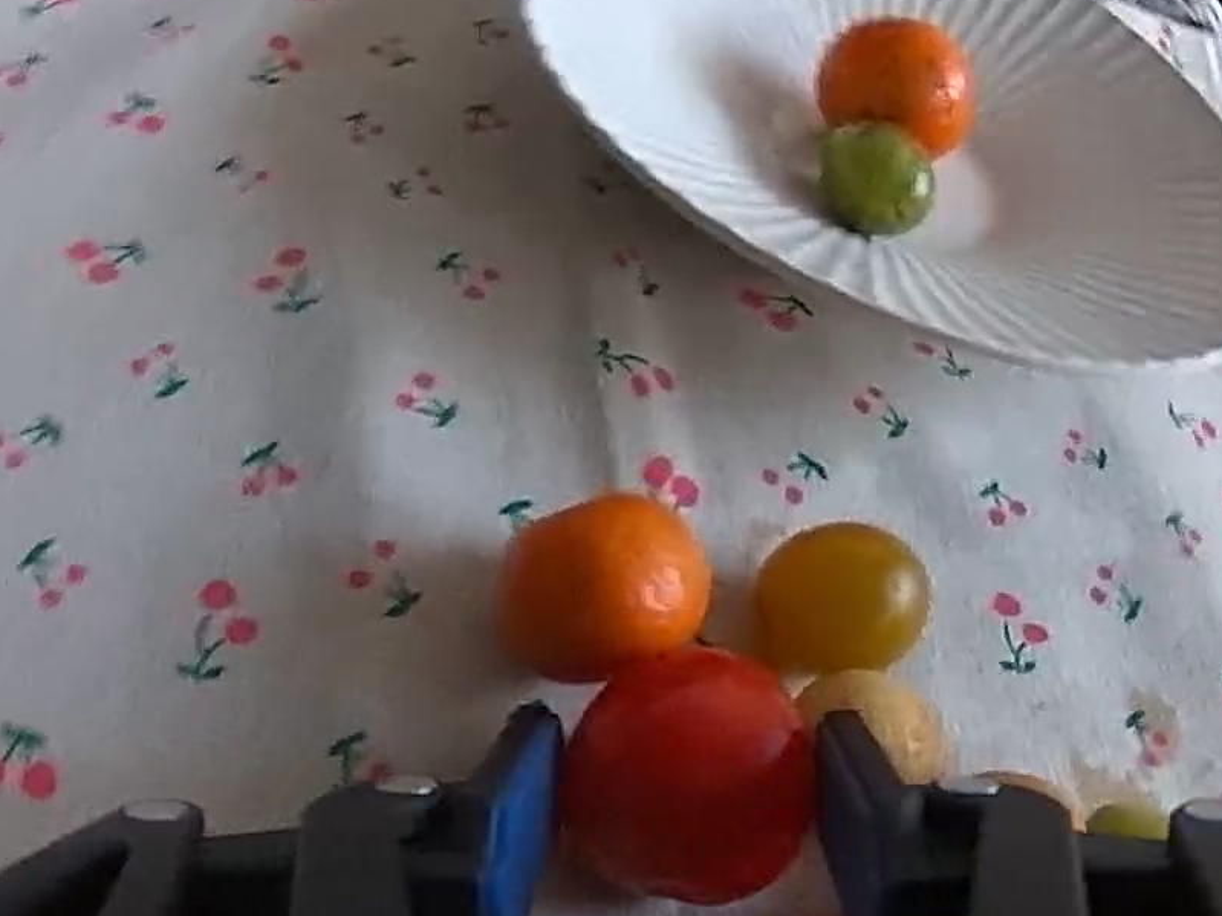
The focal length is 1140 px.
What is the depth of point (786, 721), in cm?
14.3
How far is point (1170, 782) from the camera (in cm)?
21.2
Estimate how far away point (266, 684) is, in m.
0.175
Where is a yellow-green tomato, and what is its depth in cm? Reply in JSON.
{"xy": [841, 595], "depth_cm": 19.7}
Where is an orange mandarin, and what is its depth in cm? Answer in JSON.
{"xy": [606, 583], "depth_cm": 17.3}
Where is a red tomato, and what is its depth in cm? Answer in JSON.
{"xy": [689, 774], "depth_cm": 13.8}
